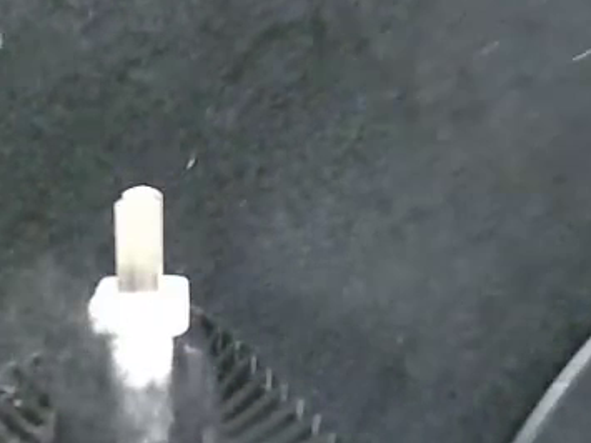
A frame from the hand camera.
Please compare the spot at 232,380 and the spot at 476,358 and say which is nearer to the camera. the spot at 232,380
For the spot at 555,283 and the spot at 25,104, whose distance to the camera is larger? the spot at 555,283
Can you tell how far the spot at 337,402 is from the camera? (Unit: inches) roughly 6.0 inches
